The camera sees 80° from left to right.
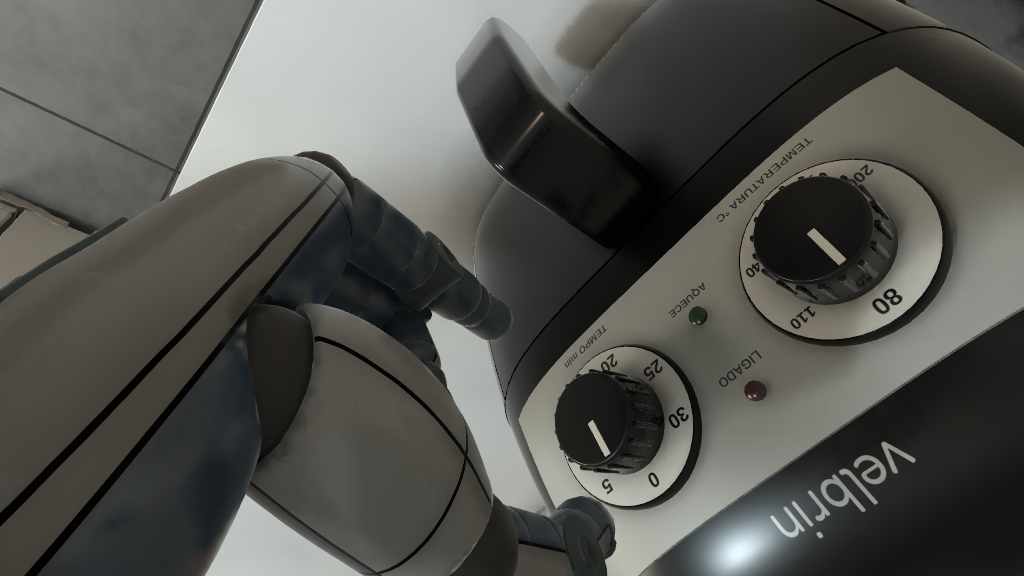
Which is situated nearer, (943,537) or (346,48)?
(943,537)

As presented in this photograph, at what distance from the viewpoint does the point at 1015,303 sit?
6.80 inches

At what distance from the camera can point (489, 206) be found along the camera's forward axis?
426 millimetres

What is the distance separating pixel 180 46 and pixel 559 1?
43.39 inches

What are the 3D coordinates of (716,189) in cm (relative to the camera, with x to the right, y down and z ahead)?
(8.3, -4.0, 24.8)

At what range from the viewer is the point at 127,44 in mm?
1179

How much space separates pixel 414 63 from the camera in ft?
1.279

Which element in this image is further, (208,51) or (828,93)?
(208,51)

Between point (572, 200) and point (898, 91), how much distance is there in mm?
124

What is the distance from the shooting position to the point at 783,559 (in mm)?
202

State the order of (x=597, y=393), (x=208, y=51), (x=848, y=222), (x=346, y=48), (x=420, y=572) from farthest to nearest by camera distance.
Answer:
(x=208, y=51), (x=346, y=48), (x=597, y=393), (x=848, y=222), (x=420, y=572)

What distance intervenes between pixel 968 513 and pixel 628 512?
0.356 ft

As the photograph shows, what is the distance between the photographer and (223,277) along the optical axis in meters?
0.078

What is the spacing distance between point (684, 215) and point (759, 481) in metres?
0.109

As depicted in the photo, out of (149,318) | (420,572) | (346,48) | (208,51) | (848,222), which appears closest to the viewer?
(149,318)

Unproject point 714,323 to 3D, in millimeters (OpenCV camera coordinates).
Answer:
(76, 13, 228)

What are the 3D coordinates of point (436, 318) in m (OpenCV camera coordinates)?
(-0.064, 0.026, 0.520)

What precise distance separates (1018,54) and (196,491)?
17.90 inches

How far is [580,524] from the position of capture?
133mm

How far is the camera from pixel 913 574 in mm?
185

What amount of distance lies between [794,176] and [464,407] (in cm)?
43.3

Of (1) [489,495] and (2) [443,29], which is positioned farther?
(2) [443,29]

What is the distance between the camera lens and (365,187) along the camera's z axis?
0.446 feet
